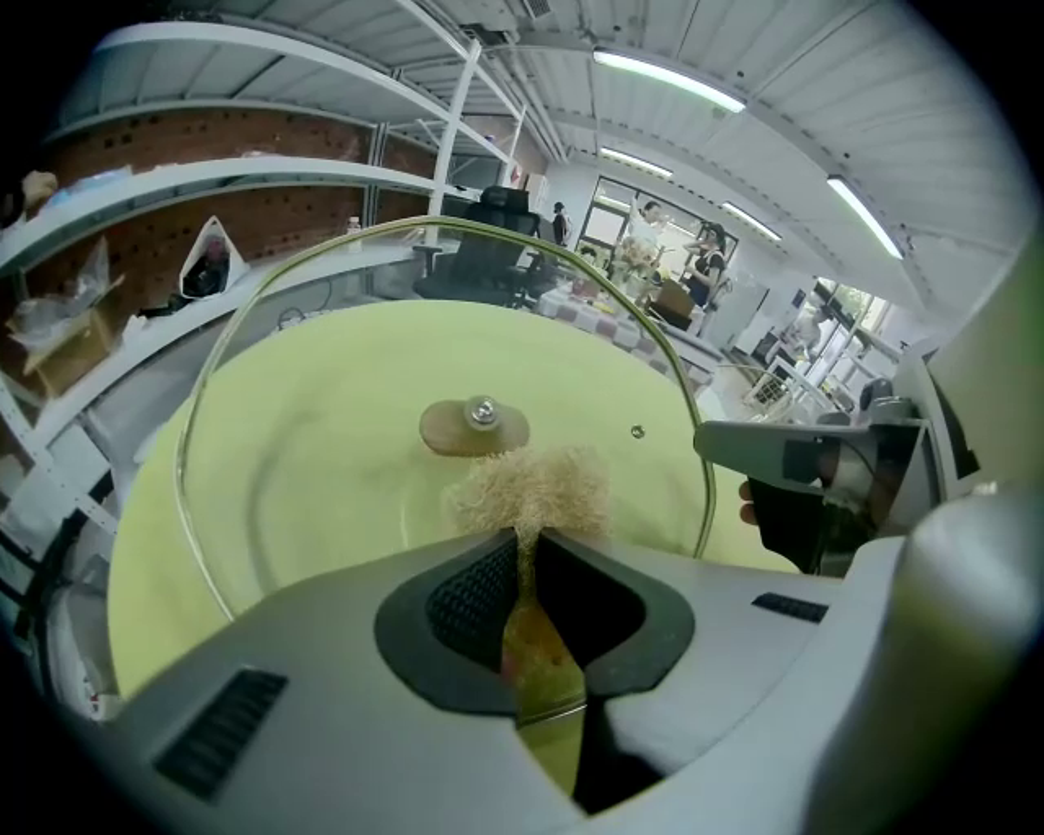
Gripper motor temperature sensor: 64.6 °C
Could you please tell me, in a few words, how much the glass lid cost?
The photo can't show its price.
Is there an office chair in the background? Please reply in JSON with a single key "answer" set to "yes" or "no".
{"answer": "yes"}
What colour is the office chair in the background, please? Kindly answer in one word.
Black
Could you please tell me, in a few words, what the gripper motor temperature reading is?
It reads 64.6 °C.
